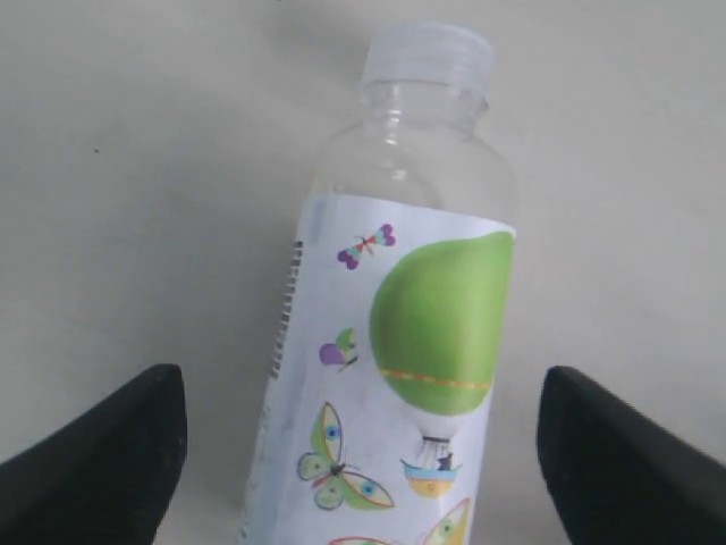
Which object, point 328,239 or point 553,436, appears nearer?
point 553,436

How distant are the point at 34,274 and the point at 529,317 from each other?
17.3cm

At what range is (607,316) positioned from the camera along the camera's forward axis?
20.7 centimetres

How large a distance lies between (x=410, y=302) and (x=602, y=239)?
4.23 inches

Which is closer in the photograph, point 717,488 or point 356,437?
point 717,488

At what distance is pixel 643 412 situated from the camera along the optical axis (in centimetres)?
20.6

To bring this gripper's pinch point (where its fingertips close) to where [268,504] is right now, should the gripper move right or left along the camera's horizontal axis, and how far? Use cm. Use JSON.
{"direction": "left", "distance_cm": 2.4}

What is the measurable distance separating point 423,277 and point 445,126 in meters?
0.045

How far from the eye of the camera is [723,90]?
21.7 cm

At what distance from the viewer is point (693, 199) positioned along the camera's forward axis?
0.699 feet

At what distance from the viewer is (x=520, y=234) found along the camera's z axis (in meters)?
0.206

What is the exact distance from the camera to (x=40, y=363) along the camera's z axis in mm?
188

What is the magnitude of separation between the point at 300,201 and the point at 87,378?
93 millimetres

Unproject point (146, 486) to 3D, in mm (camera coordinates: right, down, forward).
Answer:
(-38, 42, 100)

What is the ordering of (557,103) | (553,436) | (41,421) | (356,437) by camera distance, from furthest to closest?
(557,103) > (41,421) > (356,437) > (553,436)

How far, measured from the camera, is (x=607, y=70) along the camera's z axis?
214 millimetres

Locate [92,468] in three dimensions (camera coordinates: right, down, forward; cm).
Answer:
(-3.9, 3.1, 8.1)

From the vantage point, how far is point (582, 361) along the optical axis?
20.5 centimetres

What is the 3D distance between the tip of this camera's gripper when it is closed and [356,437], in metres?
0.017

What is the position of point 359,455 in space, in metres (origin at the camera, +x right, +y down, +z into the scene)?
(0.000, 0.049, 0.133)

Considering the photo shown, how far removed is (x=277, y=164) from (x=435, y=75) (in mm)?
67

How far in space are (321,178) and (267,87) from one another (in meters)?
0.069

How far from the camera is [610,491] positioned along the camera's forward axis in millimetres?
91

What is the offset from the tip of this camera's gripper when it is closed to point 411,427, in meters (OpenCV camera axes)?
(0.011, 0.009, 0.015)

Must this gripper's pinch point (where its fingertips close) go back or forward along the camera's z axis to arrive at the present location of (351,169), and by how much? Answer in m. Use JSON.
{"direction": "forward", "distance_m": 0.026}

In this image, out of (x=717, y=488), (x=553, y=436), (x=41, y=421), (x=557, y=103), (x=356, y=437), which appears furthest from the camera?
(x=557, y=103)
